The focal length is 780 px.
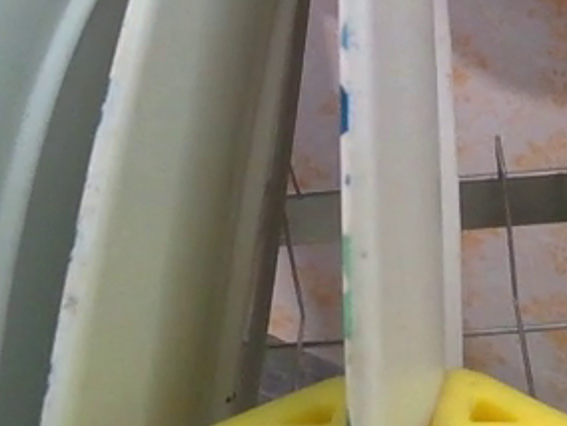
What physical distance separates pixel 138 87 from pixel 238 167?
0.034 metres

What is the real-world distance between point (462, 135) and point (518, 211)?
132mm

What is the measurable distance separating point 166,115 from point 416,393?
39 millimetres

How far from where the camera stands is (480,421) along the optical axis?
81mm

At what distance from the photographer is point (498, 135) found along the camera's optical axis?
43.4 cm

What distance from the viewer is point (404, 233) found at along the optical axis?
0.255ft

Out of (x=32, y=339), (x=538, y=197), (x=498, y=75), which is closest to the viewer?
(x=32, y=339)

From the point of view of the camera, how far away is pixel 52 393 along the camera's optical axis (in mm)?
77

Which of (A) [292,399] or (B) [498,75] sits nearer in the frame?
(A) [292,399]

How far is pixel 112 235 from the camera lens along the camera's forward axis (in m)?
0.079

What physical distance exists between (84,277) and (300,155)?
1.609 ft

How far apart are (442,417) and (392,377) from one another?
1.4 cm

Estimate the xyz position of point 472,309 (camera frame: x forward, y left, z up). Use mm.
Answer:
(549, -134, -67)

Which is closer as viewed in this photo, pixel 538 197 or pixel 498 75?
pixel 538 197

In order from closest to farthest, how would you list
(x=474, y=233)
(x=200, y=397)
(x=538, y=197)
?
(x=200, y=397), (x=538, y=197), (x=474, y=233)

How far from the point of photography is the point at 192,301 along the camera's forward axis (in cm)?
9.7

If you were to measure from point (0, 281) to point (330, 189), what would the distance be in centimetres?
45.1

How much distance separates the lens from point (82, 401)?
0.256 ft

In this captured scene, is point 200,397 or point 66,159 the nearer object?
point 200,397

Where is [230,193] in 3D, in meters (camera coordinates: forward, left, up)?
(0.110, 0.007, 0.003)

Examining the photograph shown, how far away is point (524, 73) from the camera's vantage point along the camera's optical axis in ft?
1.297

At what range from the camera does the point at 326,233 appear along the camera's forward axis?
0.350 meters

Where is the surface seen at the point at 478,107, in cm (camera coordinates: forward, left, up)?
(43.0, -11.1, 6.0)
